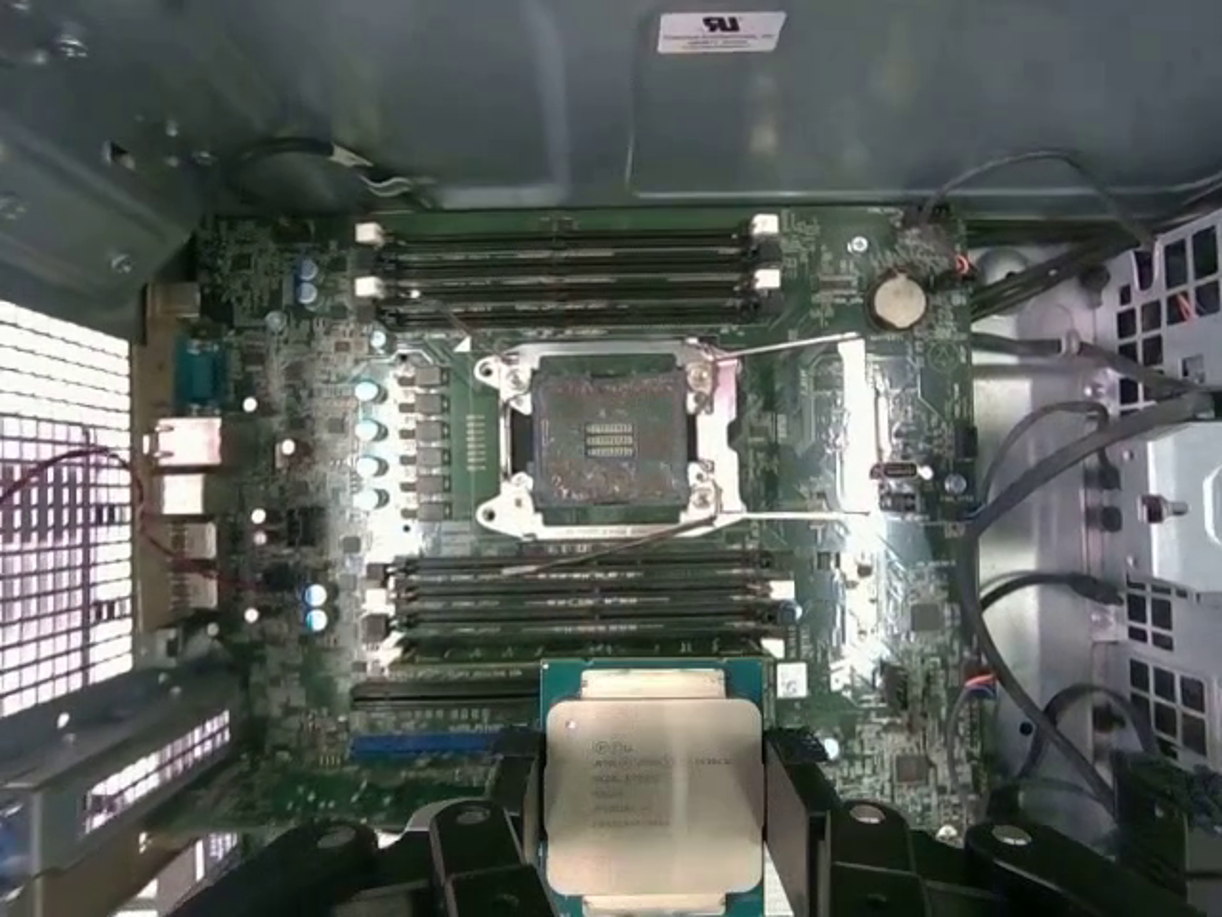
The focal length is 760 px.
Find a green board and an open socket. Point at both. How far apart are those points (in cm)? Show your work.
Green board: at (842, 631), depth ~ 29.4 cm
Open socket: at (606, 444), depth ~ 29.1 cm
Offset across the image ~ 11.7 cm
Depth offset = 29.4 - 29.1 = 0.3 cm
Total distance = sqrt(offset across the image**2 + depth offset**2) = sqrt(11.7**2 + 0.3**2) = 11.7 cm
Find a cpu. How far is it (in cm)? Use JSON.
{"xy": [655, 789], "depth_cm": 14.4}
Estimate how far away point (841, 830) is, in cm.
10.5
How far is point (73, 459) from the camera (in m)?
0.227
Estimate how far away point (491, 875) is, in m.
0.090
